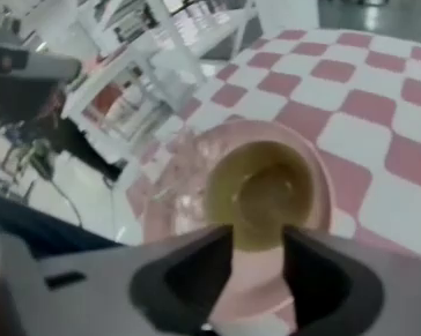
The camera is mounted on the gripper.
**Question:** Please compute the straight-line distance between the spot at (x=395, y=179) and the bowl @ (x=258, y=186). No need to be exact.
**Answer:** The spot at (x=395, y=179) and the bowl @ (x=258, y=186) sit about 17 centimeters from each other.

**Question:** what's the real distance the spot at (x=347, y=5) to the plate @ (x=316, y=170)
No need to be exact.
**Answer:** The distance of the spot at (x=347, y=5) from the plate @ (x=316, y=170) is about 210 centimeters.

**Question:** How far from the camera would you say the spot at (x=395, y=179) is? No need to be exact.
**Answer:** From the lens, the spot at (x=395, y=179) is about 13 centimeters away.

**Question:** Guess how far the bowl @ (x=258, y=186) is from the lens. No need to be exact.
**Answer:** Measured from the camera, the bowl @ (x=258, y=186) is 21 centimeters away.

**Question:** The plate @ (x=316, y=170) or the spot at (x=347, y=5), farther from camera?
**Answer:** Looking at the plate @ (x=316, y=170) and the spot at (x=347, y=5), the one further back is the spot at (x=347, y=5).

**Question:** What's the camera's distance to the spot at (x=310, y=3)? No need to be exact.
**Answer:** The distance between the camera and the spot at (x=310, y=3) comes out to 52 centimeters.

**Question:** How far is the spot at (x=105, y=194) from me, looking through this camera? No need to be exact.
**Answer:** The spot at (x=105, y=194) sits 170 centimeters from the camera.

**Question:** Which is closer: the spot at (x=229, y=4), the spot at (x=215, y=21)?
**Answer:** Depth-wise, of the spot at (x=229, y=4) and the spot at (x=215, y=21), the nearer is the spot at (x=215, y=21).

